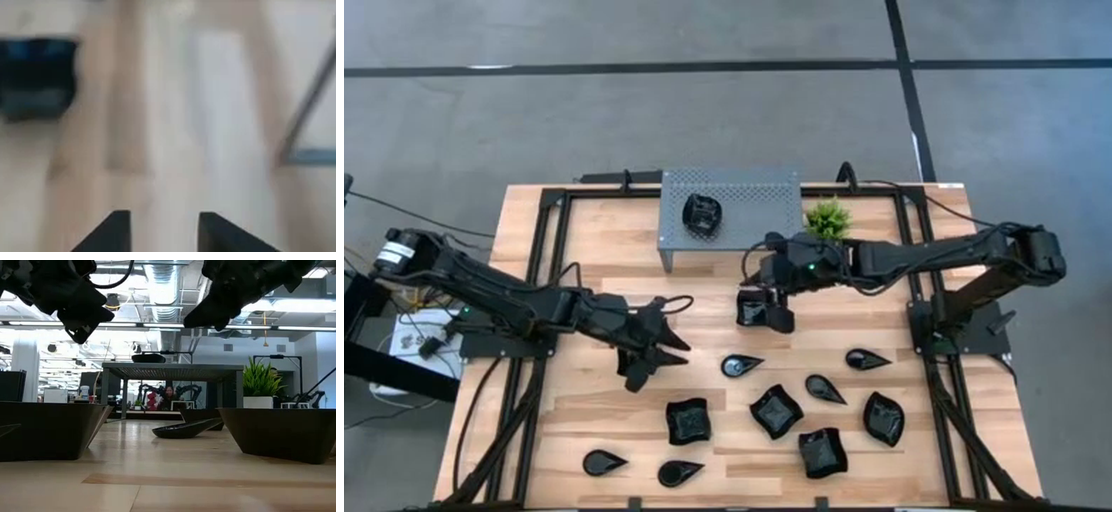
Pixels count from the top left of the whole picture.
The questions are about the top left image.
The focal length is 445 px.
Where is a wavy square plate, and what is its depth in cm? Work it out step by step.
Position in the image: (25, 72)
Endpoints: (23, 38), (23, 119)
Size in the image = 119 - 38 = 81 px
Real size ≈ 7.2 cm
Distance from the camera = focal length * real size / size in the image = 445 * 7.2 / 81 = 39.6 cm
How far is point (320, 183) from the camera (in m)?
0.347
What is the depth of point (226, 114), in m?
0.390
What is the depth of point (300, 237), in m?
0.316
